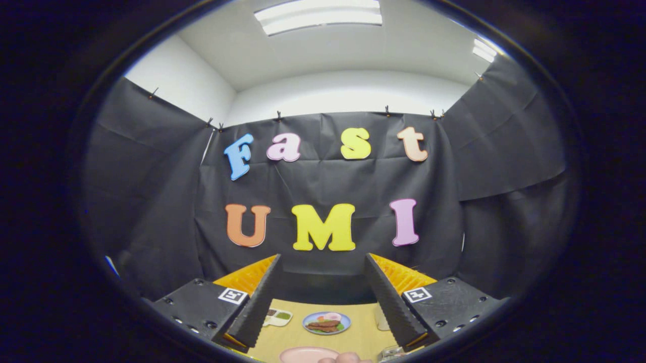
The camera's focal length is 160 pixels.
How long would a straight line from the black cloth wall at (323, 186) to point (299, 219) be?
Roughly 24.0 cm in a straight line.
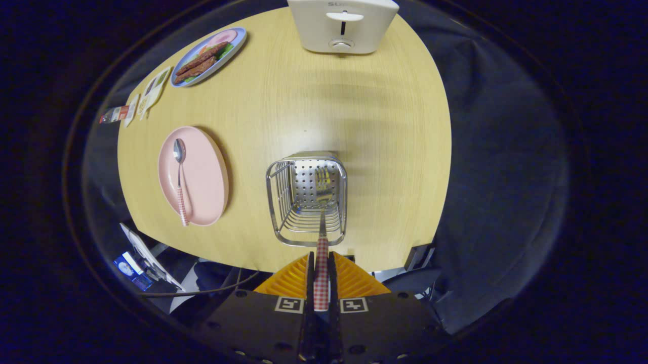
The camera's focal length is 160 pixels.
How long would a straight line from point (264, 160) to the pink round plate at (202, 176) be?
Roughly 14.0 cm in a straight line.
